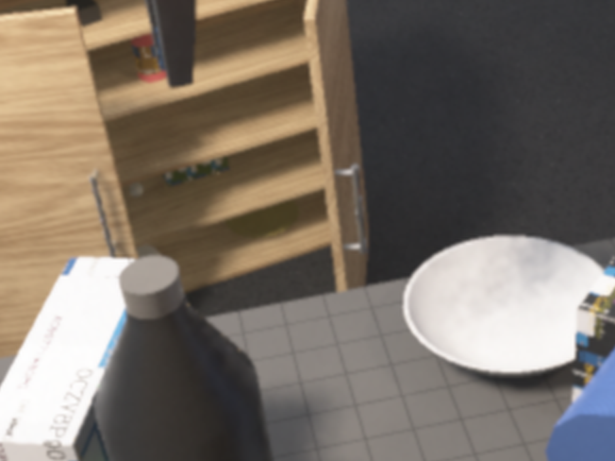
**How far is the bowl seen at (501, 304) from me, looking through this camera?**
1.01m or so.

**How far is the point at (409, 315) from me, looking through this camera?**
0.96m or so.

**How far is the point at (439, 198) from me, looking through this camera?**
2.42m or so.

**How far is the point at (256, 7) from me, looking through this camera?**
2.26m or so.

**How far is the point at (75, 145) from me, looking through this camera?**
1.84m or so.

**How far is the point at (381, 272) from me, looking through this camera?**
2.25m or so.

